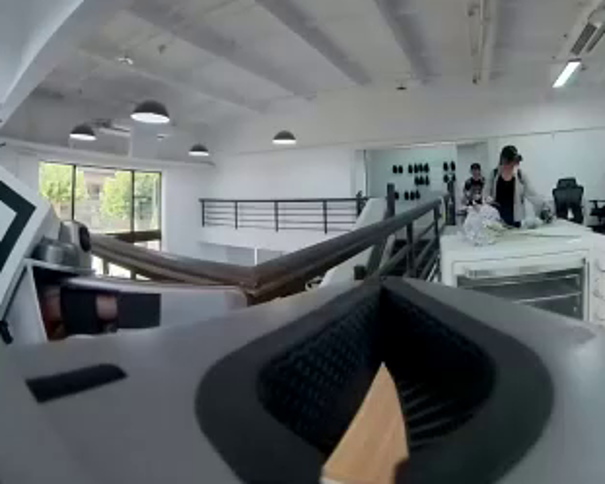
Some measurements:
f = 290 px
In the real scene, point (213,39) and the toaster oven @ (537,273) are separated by 5.59m, point to point.
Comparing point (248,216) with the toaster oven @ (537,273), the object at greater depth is point (248,216).
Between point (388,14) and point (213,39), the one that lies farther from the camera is point (213,39).
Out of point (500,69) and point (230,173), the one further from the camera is point (230,173).
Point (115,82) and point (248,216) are 4.69m apart.
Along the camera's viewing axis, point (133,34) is 4.07m out.
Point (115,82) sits 5.90m from the camera.
